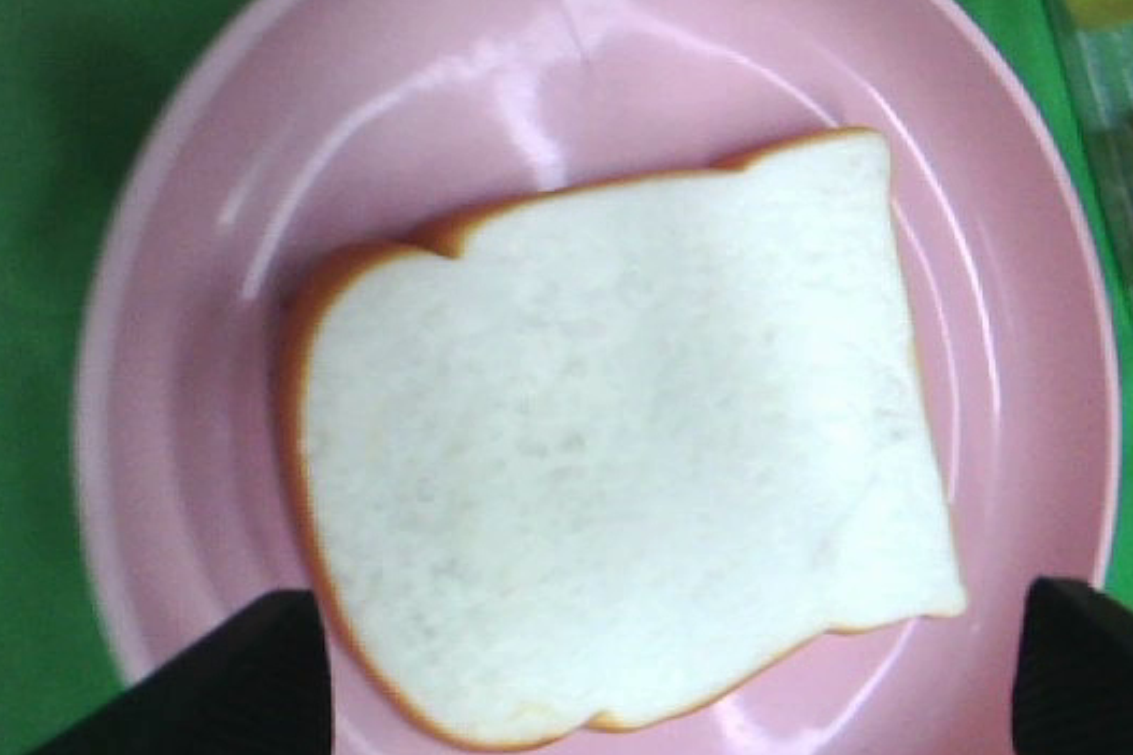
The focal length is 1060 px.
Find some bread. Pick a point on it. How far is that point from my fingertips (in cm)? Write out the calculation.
Where the fingertips would meet: at (670, 659), depth ≈ 12.1 cm
Bread: at (611, 448), depth ≈ 19.1 cm
Forward = object depth − fingertip depth = 19.1 − 12.1 = 7.0 cm
Right of the fingertips ≈ -1.1 cm
Down from the fingertips ≈ -2.0 cm
Total distance = √(forward² + right² + down²) = √(7.0² + (-1.1)² + (-2.0)²) = 7.4 cm
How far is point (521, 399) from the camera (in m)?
0.18
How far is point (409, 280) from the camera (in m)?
0.18
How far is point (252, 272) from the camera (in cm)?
17.7
